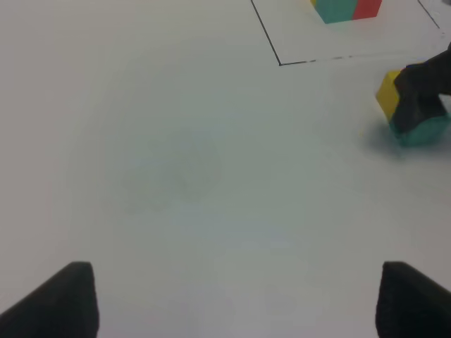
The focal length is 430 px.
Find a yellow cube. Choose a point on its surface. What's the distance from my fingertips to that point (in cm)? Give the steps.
Where the fingertips would meet: pixel (241, 275), depth ≈ 12.4 cm
Yellow cube: pixel (387, 96), depth ≈ 47.9 cm
Forward = object depth - fingertip depth = 47.9 - 12.4 = 35.5 cm
Right of the fingertips ≈ 17.3 cm
Down from the fingertips ≈ -11.4 cm
Distance = sqrt(forward^2 + right^2 + down^2) = sqrt(35.5^2 + 17.3^2 + (-11.4)^2) = 41.1 cm
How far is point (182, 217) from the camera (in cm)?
40.5
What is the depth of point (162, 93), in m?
0.500
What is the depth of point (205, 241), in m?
0.392
